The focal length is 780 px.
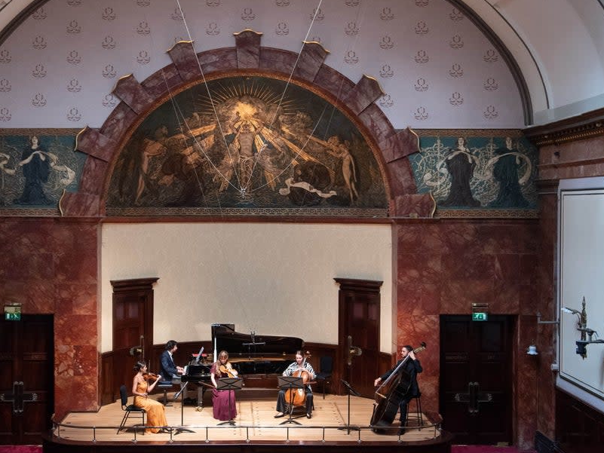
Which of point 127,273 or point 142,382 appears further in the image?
point 127,273

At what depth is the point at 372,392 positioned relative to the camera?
17958 millimetres

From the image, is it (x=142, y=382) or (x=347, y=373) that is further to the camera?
(x=347, y=373)

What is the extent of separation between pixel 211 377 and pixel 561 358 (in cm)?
703

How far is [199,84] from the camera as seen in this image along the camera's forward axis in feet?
54.6

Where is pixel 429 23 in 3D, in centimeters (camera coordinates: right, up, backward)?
(271, 433, -1660)

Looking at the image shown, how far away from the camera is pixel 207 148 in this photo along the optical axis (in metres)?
17.4

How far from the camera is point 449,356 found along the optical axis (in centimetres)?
1715

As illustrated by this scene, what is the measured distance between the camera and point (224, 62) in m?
16.3

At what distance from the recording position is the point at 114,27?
53.1 ft

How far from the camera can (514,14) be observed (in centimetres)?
1532

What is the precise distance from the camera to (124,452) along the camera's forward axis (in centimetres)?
1430

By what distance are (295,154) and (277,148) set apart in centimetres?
43

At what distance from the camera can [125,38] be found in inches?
639

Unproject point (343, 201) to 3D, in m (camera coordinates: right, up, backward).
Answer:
(0.93, 0.57, -17.68)

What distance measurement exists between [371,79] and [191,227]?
555cm

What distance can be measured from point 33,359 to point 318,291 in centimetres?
674

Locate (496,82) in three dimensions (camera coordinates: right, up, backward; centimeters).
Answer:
(417, 310, -1682)

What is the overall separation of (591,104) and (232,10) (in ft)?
24.2

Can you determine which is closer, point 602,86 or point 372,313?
point 602,86

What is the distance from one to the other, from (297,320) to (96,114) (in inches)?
272
